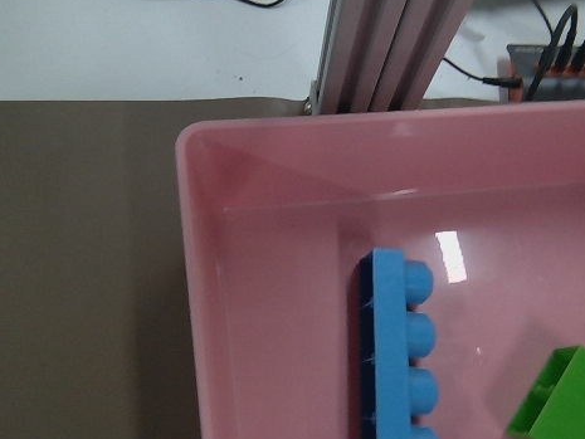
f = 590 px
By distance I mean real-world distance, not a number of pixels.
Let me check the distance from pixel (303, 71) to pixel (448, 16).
Around 0.243 m, point to point.
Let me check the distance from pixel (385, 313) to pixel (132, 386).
Around 0.154 m, point to point.
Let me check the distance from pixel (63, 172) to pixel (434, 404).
Around 0.270 m, point to point.
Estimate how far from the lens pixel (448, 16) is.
Approximately 0.287 m.
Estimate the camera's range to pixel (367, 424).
About 0.336 m.
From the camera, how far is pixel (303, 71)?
Depth: 0.519 m.
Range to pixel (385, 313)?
Estimated at 0.334 m.
